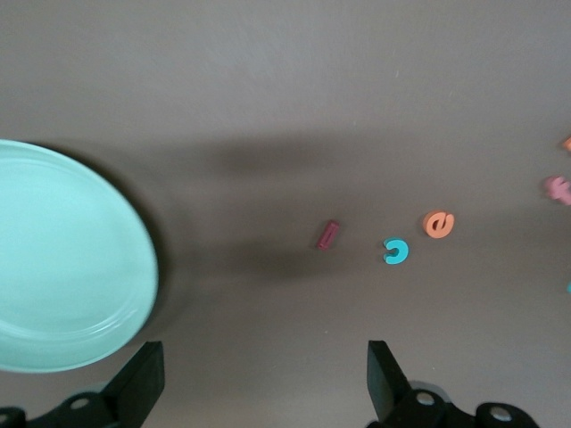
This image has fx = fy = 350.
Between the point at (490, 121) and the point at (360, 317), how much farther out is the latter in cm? 5.0
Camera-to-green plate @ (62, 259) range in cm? 28.6
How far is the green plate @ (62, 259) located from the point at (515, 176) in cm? 40.1
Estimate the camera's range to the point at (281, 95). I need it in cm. 26.8
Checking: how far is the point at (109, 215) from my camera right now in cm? 27.5
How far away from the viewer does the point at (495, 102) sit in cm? 28.7
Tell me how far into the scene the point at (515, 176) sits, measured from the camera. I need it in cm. 31.1
